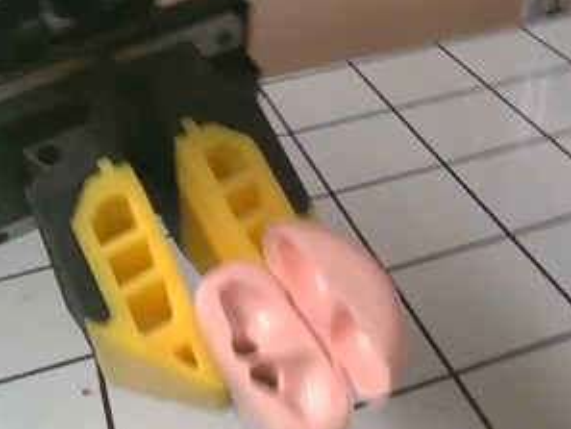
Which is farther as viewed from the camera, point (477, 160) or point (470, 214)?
point (477, 160)

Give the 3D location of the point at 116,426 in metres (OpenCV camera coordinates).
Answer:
(-0.098, 0.122, 0.439)

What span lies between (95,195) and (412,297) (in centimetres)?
35.2

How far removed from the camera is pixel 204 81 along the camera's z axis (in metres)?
0.20

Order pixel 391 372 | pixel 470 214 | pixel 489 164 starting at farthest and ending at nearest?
1. pixel 489 164
2. pixel 470 214
3. pixel 391 372

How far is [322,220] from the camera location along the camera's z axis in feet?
1.90

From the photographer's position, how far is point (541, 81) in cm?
72.8

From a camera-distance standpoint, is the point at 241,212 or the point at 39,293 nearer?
the point at 241,212

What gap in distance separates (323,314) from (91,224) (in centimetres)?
6.0

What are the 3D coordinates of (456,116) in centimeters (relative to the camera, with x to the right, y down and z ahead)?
(15.5, -8.9, 68.7)

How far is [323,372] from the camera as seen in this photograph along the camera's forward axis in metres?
0.17

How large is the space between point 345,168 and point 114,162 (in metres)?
0.45

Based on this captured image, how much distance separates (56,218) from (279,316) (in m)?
0.06

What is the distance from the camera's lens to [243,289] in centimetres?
18.2

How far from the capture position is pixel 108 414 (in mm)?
447

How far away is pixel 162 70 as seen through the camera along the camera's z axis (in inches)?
8.01

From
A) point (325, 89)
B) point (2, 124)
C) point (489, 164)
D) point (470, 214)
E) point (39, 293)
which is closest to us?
point (2, 124)

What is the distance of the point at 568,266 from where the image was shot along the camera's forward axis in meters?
0.52

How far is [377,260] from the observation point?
1.765 ft

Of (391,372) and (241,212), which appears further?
(241,212)

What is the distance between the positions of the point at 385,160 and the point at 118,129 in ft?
1.49

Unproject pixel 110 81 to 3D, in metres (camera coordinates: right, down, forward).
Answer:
(-0.046, -0.035, 0.199)

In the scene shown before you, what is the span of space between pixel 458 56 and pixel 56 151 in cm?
65.1
